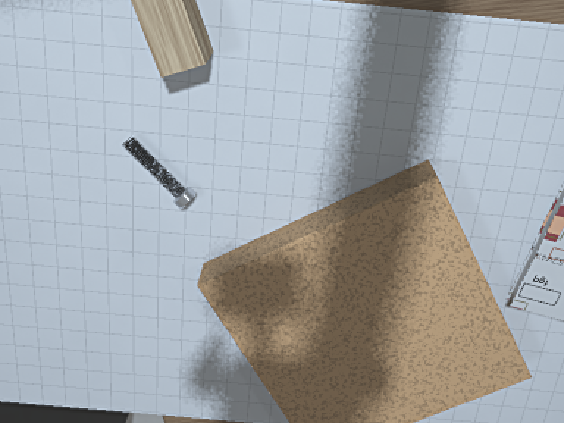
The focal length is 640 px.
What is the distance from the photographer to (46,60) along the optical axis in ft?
1.33

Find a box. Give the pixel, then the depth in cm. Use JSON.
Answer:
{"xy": [366, 313], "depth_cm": 44.0}

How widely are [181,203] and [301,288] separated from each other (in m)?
0.10

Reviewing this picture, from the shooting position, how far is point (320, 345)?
0.45m

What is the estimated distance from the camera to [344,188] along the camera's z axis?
0.43 m

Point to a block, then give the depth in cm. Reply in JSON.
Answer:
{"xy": [172, 25], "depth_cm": 35.6}

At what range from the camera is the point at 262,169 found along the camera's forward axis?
43.1cm

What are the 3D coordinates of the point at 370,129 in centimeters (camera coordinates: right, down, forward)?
(5.8, -5.3, 41.6)

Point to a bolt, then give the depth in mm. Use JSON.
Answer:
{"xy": [160, 174], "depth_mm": 423}

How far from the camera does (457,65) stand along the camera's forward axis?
396 millimetres

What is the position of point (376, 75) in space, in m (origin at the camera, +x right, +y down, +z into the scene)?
(0.060, -0.086, 0.401)

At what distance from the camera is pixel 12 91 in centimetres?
41.4

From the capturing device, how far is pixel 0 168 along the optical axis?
0.44 m

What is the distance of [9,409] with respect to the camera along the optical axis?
92.2 centimetres
